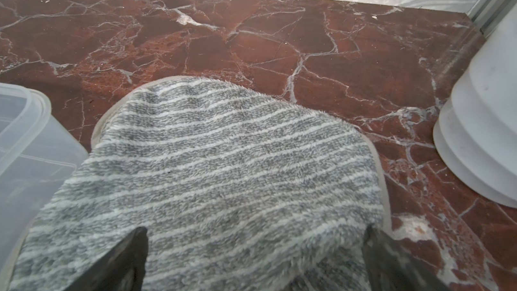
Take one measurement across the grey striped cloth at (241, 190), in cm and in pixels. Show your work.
Real size ≈ 22.3 cm
Edges: (58, 190), (383, 190)
Size in pixels = 383 - 58 = 325 px
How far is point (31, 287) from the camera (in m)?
0.12
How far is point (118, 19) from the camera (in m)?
0.32
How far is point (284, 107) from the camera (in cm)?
20.7
